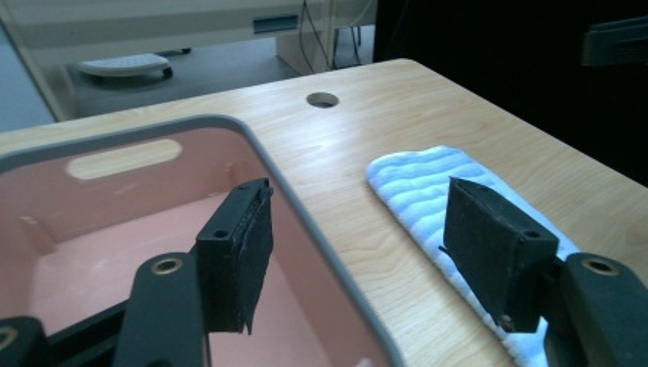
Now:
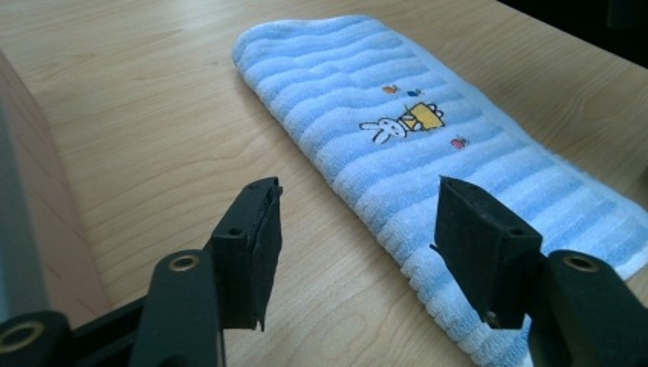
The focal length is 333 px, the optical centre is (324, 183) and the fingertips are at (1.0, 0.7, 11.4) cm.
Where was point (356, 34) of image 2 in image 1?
[450, 163]
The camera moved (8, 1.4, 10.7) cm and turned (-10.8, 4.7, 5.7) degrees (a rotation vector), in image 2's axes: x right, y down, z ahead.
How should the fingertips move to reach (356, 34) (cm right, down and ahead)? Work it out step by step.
Same point in image 1: (450, 163)
Lens distortion: small
Corrected for the turn = (450, 163) rotated by (10.8, -4.7, -5.7) degrees = (417, 89)
Shift in x = 417 − 356 = 61 px
Pixels from centre = 417 − 324 = 93 px
Depth = (focal length × move right − pixels from centre × move ahead) ÷ shift = (333 × 8 − 93 × 10.7) ÷ 61 = (2664 − 995.1) ÷ 61 = 1668.9 ÷ 61 = 27.4 cm
Right of the camera ≈ 2.7 cm
Down from the camera ≈ -12.4 cm
From the fingertips = (right, down, depth) − fingertips = (2.7, -12.4, 27.4) − (1.0, 0.7, 11.4) = (1.7, -13.1, 16.0) cm
Is that point where the fingertips would close? no
